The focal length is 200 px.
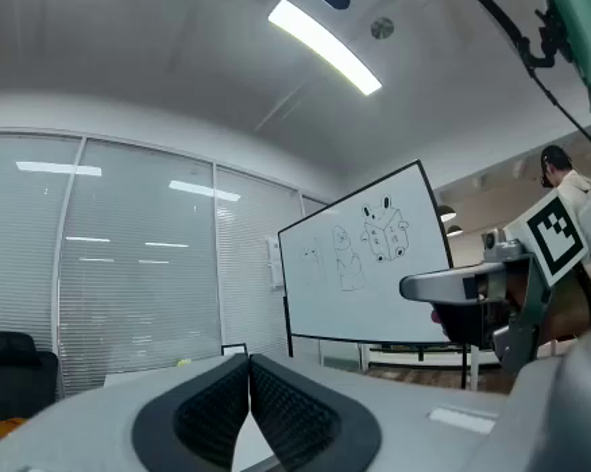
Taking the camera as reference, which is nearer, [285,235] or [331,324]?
[331,324]

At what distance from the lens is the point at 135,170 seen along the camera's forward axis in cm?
121.7

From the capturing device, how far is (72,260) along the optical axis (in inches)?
29.61

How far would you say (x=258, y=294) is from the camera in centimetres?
167.7

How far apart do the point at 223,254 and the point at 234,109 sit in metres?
1.893

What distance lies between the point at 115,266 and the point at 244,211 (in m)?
1.198

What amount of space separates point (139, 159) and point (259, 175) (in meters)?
1.205

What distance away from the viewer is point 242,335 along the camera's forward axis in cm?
144.3

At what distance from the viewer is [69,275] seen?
718 mm

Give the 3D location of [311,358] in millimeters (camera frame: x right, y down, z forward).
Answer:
(204, 1245, 1909)

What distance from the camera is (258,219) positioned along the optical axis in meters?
1.955

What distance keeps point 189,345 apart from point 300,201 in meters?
1.995

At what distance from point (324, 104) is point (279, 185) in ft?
4.697

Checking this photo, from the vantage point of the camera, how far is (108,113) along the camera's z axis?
1.142 meters

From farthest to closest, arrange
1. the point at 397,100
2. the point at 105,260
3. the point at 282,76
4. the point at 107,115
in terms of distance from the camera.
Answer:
1. the point at 397,100
2. the point at 282,76
3. the point at 107,115
4. the point at 105,260

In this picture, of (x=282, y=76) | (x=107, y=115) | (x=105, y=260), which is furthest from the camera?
(x=282, y=76)

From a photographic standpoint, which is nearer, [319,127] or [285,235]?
[285,235]

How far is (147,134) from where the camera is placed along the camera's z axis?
4.504ft

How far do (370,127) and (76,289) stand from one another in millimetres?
3995

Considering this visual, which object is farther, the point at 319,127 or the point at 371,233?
the point at 319,127

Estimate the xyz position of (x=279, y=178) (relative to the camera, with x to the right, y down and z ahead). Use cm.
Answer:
(-17.3, -69.5, 244.2)

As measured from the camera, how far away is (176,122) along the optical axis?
1629 mm

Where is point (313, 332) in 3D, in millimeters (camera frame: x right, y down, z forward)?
(154, 702, 1418)
